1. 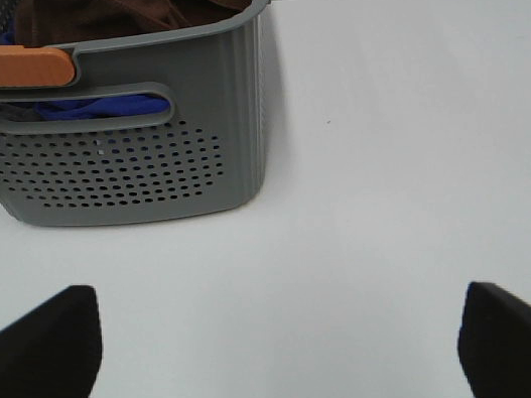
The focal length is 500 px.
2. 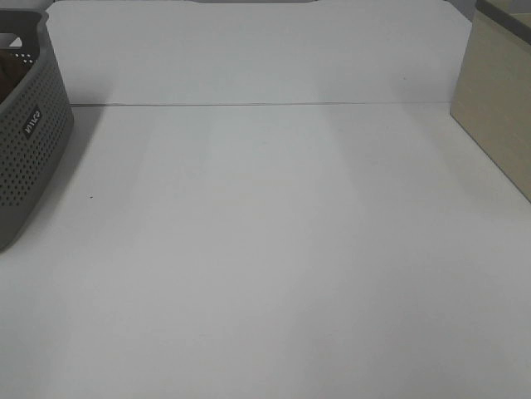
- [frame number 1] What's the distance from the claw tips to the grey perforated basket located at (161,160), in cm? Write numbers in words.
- twenty-seven centimetres
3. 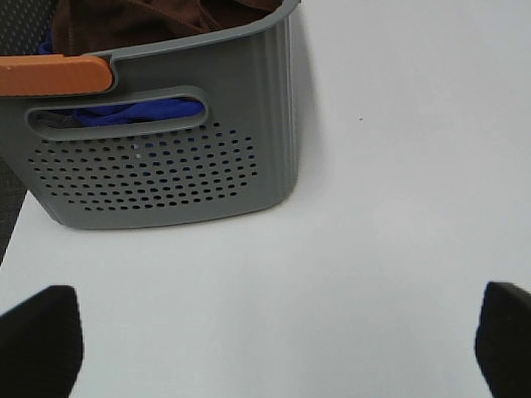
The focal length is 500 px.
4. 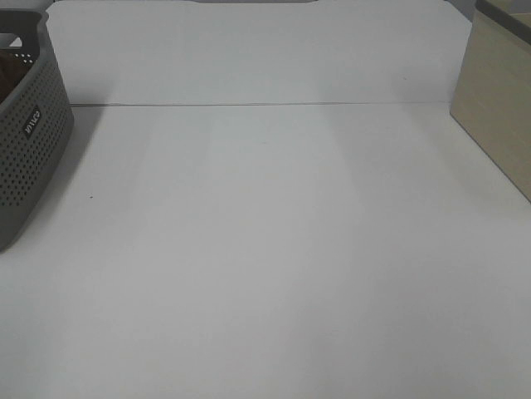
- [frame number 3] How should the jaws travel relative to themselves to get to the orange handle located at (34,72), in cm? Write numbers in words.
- left by fourteen centimetres, then up by three centimetres, then forward by twenty centimetres
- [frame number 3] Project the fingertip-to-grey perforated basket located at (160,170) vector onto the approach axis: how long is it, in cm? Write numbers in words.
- twenty-six centimetres
